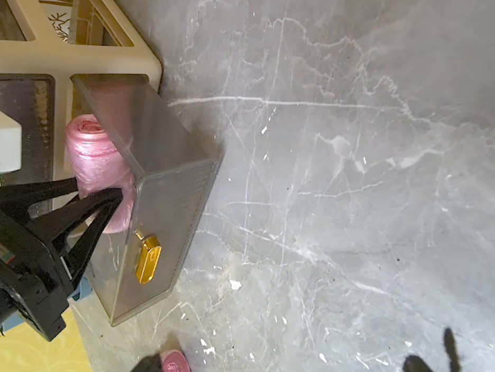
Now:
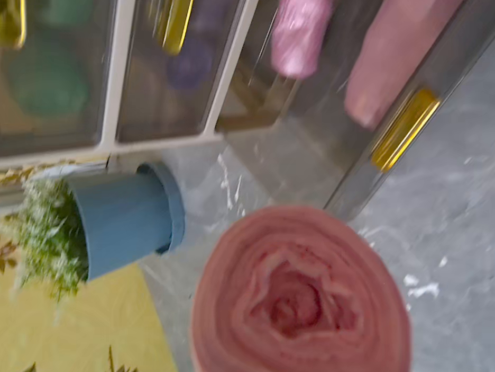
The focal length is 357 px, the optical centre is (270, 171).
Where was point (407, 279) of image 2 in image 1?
[201, 341]
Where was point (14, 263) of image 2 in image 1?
out of view
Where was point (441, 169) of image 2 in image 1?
[205, 270]
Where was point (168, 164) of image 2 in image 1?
hidden
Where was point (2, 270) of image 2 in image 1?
out of view
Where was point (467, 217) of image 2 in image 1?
[219, 304]
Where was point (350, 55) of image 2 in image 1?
hidden
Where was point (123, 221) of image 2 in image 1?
hidden
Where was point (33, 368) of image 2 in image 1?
out of view
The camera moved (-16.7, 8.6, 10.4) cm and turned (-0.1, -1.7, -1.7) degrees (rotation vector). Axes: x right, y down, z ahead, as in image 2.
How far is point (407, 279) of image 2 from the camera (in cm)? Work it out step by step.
In image 1: (201, 341)
Lens distortion: small, but non-square pixels can throw off triangulation
Estimated depth: about 26.6 cm
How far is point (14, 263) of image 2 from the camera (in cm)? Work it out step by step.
In image 1: out of view, so can't triangulate
Estimated depth: about 62.8 cm
